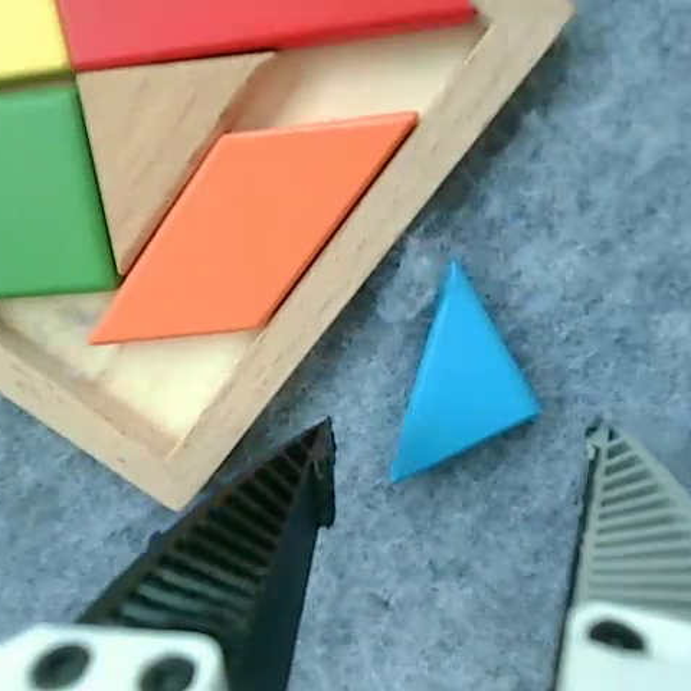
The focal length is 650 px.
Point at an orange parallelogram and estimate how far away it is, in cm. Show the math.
Location: (255, 218)
Opposite edges: (190, 180), (306, 268)
Size in the image = sqrt((306 - 190)^2 + (268 - 180)^2) = 146 px
Physical size ≈ 2.6 cm
Distance from the camera = focal length * physical size / size in the image = 650 * 2.6 / 146 = 11.6 cm
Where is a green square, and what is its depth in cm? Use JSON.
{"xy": [3, 186], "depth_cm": 11.9}
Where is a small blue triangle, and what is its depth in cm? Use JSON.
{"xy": [462, 377], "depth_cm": 12.7}
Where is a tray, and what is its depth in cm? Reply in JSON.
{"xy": [39, 390], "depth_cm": 13.2}
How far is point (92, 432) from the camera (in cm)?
13.4
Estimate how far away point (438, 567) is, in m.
0.148
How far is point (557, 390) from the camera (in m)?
0.135
